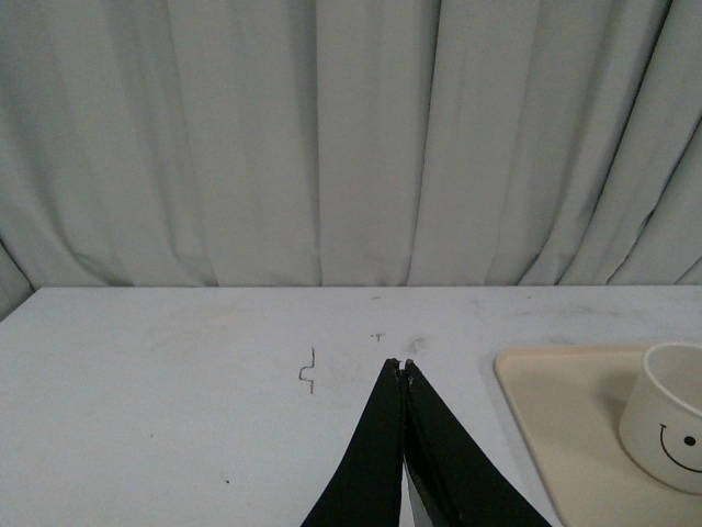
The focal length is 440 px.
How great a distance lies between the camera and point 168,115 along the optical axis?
1.554ft

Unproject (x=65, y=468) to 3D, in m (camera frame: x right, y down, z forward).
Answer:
(-0.246, 0.171, 0.374)

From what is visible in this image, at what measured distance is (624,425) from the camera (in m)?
0.382

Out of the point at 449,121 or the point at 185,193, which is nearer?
the point at 449,121

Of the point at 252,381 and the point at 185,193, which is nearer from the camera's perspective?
the point at 252,381

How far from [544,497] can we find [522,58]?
15.90 inches

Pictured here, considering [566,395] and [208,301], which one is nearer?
[566,395]

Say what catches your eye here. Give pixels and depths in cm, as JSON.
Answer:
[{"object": "plate", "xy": [548, 407], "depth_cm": 42.8}]

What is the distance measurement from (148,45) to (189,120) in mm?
78

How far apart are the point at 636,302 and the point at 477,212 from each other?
266 millimetres

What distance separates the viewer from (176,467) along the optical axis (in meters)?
0.375

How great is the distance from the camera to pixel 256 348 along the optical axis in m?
0.509

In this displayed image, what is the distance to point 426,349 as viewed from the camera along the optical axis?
0.508 m

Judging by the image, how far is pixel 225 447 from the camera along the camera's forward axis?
393 millimetres

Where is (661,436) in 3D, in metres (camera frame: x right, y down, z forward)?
(0.241, 0.129, 0.336)

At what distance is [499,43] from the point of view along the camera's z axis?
0.425 metres

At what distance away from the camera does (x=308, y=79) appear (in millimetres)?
453

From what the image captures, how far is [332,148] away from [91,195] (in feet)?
0.981
